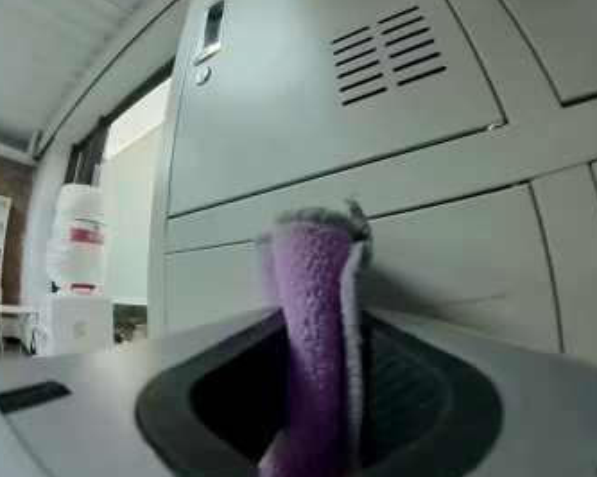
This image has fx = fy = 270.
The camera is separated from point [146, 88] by 2.00 m.
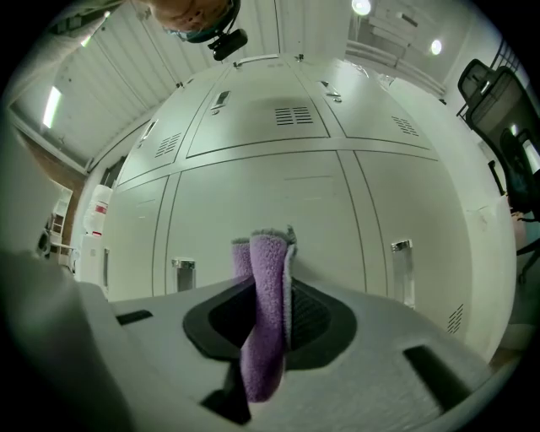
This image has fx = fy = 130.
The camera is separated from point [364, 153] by 0.16 m.
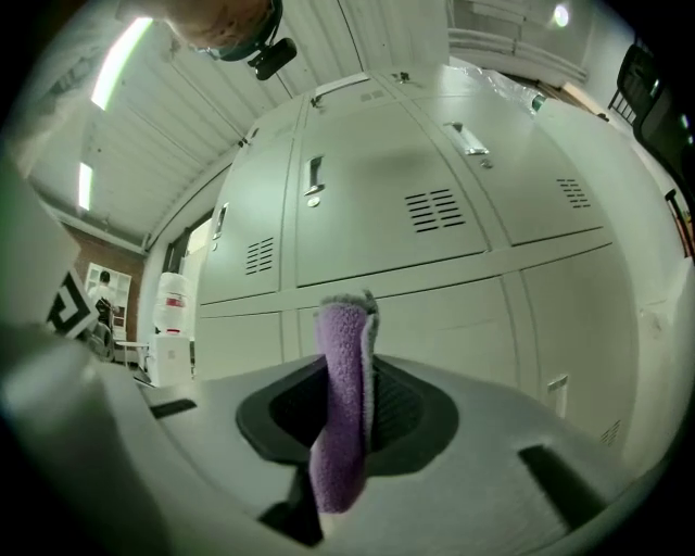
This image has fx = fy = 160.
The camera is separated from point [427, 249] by 0.18 m.
